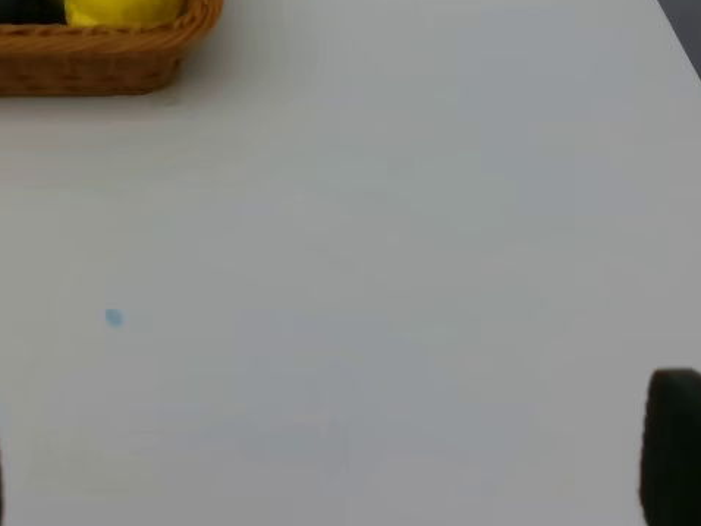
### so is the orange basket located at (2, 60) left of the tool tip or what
yes

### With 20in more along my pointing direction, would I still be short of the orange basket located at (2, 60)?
no

